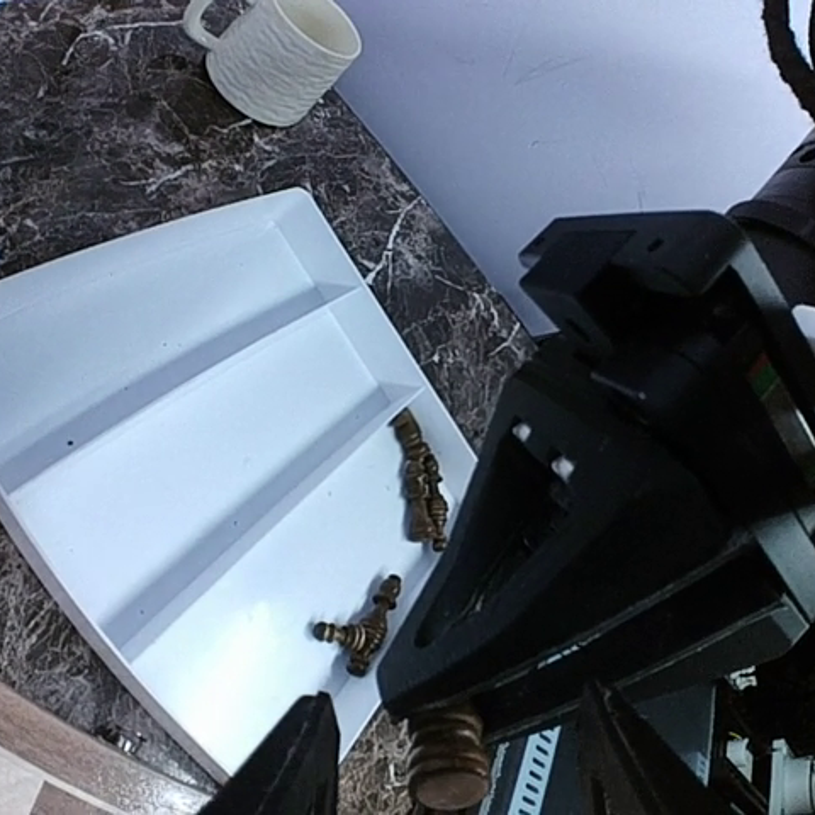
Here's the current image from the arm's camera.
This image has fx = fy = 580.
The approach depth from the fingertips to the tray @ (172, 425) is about 185 millimeters.
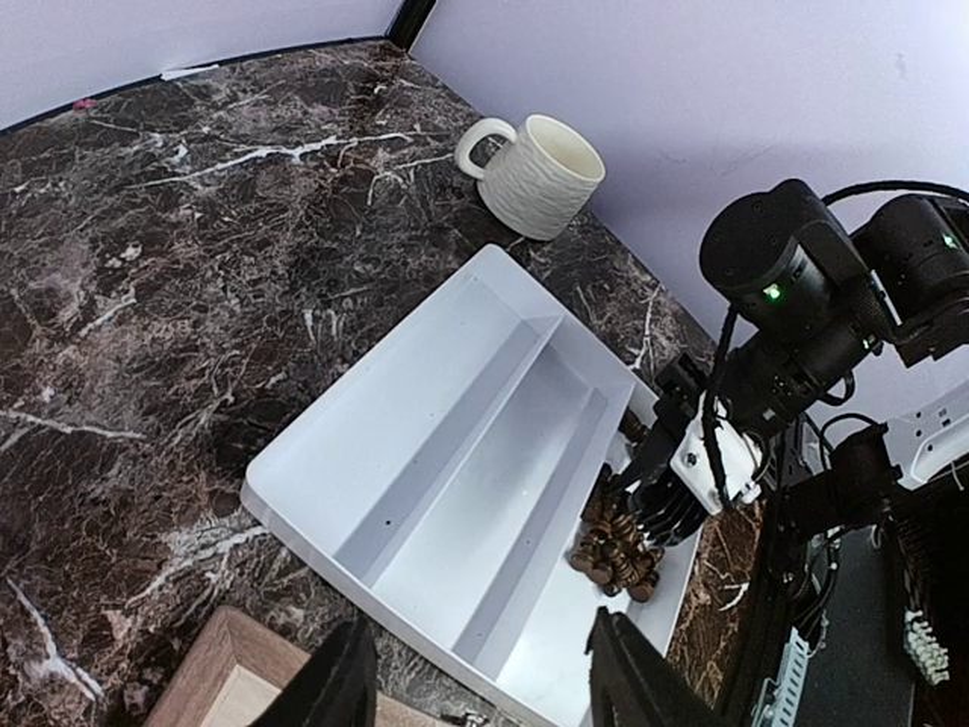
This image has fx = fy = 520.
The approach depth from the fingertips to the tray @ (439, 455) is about 207 millimeters.
